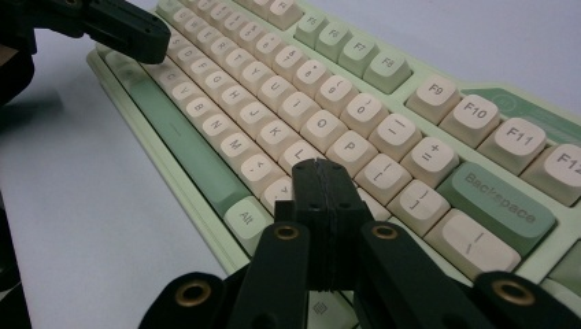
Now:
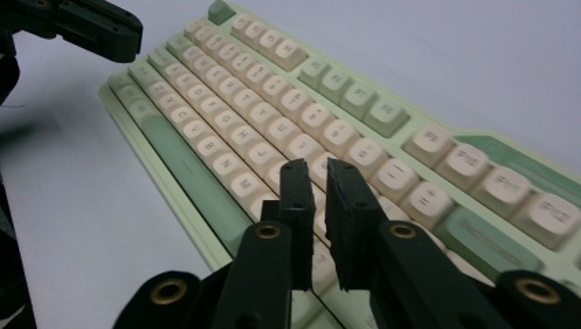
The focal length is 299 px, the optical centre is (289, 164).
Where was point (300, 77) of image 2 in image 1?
[296, 35]
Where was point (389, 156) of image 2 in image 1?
[390, 112]
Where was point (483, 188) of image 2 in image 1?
[492, 141]
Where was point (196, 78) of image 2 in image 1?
[186, 40]
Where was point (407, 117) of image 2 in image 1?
[410, 72]
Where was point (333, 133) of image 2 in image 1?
[330, 90]
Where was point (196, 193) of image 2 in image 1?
[184, 156]
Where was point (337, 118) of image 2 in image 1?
[334, 74]
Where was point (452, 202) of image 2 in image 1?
[458, 157]
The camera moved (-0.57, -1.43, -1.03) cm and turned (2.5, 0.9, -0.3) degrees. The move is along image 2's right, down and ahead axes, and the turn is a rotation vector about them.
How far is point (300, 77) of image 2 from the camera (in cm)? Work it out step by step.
In image 1: (296, 35)
Lens distortion: small
With the camera's turn undone = (296, 35) rotated by (-2.5, -0.9, 0.3) degrees = (292, 50)
Parallax in y = 50 - 77 = -27 px
Pixels from centre = 50 - 164 = -114 px
Depth = (focal length × move down - pixels from centre × move ahead) / parallax = (299 × (-1.43) - (-114) × (-1.03)) / (-27) = (-427.57 - 117.42) / (-27) = -544.99 / (-27) = 20.2 cm
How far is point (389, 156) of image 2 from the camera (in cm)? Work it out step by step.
In image 1: (390, 112)
Lens distortion: small
With the camera's turn undone = (390, 112) rotated by (-2.5, -0.9, 0.3) degrees = (384, 126)
Parallax in y = 126 - 156 = -30 px
Pixels from centre = 126 - 164 = -38 px
Depth = (focal length × move down - pixels from centre × move ahead) / parallax = (299 × (-1.43) - (-38) × (-1.03)) / (-30) = (-427.57 - 39.14) / (-30) = -466.71 / (-30) = 15.6 cm
